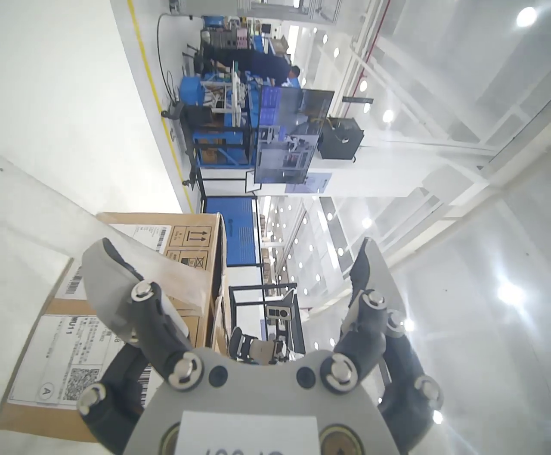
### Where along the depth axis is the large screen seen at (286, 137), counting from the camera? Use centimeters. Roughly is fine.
266 cm.

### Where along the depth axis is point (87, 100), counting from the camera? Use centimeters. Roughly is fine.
24 cm.

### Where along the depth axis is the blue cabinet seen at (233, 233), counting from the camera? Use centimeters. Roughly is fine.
381 cm.

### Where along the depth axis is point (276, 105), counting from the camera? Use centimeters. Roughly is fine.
230 cm.

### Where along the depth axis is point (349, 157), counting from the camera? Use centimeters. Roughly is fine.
390 cm.

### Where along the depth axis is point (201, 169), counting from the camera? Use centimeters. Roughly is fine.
361 cm.

